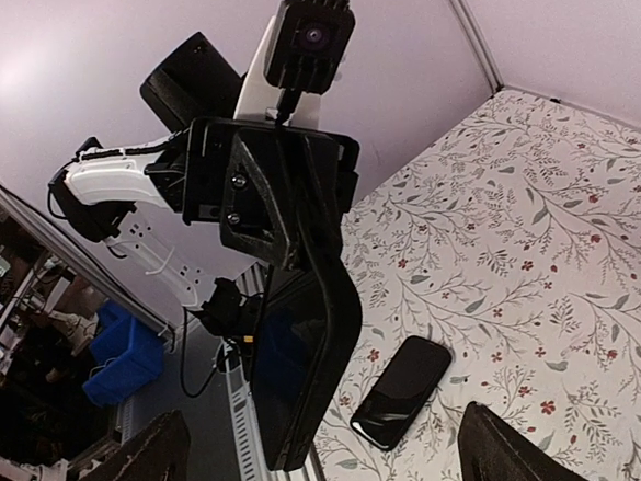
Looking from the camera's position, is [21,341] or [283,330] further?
[21,341]

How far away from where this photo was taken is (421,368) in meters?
0.444

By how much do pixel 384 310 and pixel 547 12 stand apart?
594mm

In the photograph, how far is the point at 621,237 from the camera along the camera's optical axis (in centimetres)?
37.8

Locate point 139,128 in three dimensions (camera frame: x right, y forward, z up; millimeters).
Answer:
(-354, 653, 220)

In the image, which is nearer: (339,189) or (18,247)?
(339,189)

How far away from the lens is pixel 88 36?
53.2 cm

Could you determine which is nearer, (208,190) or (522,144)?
(208,190)

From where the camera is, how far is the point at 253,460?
49.7 cm

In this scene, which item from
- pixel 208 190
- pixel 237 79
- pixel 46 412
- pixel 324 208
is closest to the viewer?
pixel 324 208

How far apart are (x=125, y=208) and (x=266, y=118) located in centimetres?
37.8

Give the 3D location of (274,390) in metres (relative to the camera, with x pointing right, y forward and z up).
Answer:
(-0.022, 0.167, -0.071)

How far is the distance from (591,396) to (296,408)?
346 mm

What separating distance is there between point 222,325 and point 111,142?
423mm

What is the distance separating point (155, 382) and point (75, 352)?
2.345ft

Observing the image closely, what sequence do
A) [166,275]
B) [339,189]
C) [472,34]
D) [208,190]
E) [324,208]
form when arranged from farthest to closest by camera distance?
1. [472,34]
2. [166,275]
3. [339,189]
4. [208,190]
5. [324,208]

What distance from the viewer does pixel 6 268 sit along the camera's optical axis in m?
2.657

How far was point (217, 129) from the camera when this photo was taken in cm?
18.3

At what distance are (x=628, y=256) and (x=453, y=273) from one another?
255 mm

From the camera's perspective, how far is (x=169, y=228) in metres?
0.768

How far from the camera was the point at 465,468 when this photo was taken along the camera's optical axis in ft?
0.300

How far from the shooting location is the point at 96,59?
56.0 centimetres

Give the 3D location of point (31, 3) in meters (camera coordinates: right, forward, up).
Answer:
(-0.544, 0.456, 0.448)
